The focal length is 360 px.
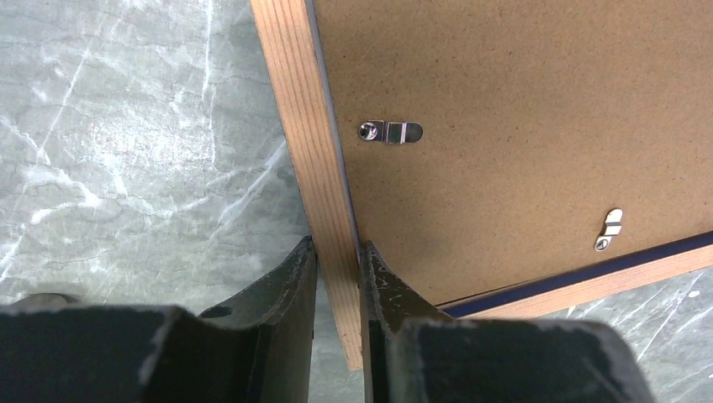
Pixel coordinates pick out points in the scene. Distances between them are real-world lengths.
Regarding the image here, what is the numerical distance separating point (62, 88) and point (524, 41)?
15.8 cm

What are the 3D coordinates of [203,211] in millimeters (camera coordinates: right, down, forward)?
(-59, 3, 140)

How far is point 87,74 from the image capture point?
114 mm

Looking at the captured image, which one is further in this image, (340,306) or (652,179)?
(652,179)

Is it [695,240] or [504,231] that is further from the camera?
[695,240]

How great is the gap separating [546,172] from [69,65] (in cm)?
18.2

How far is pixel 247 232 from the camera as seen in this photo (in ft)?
0.485

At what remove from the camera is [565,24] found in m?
0.133

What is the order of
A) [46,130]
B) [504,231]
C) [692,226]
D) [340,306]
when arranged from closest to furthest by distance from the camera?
[340,306] < [46,130] < [504,231] < [692,226]

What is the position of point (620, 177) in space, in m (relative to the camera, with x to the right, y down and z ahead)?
(0.124, -0.012, 0.168)

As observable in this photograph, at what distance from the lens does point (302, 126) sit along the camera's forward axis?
12.3cm

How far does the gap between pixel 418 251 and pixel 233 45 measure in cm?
11.1

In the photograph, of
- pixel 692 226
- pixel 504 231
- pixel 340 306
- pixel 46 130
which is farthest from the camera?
pixel 692 226

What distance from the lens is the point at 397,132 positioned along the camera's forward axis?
13.7 cm

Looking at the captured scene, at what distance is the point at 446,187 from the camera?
0.153 metres

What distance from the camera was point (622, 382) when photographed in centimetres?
3.2

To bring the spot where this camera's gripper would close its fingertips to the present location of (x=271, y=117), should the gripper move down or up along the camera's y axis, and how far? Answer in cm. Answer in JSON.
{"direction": "up", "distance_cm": 4.9}

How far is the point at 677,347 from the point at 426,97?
0.264 meters

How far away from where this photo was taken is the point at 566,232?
176 mm

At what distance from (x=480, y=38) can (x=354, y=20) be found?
4.6 centimetres

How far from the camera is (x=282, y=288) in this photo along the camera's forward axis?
0.093 meters

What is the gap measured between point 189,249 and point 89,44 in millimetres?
78

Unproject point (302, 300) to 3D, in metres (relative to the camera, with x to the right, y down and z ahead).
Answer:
(-0.012, 0.023, 0.085)

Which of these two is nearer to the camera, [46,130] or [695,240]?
[46,130]

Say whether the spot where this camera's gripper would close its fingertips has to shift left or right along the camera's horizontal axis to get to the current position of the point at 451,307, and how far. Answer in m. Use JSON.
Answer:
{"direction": "right", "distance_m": 0.054}

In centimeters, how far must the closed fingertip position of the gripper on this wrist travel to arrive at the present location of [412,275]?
4.3

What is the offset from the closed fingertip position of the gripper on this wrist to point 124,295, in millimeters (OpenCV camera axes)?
(-90, 21, 0)
